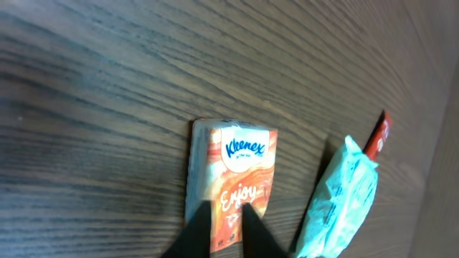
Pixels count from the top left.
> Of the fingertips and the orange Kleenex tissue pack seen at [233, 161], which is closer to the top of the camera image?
The orange Kleenex tissue pack seen at [233, 161] is nearer the top of the camera image than the fingertips.
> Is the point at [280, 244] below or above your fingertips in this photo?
In the photo, the point at [280, 244] is below the fingertips.
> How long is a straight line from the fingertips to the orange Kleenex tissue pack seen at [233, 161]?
Something like 3.6cm.
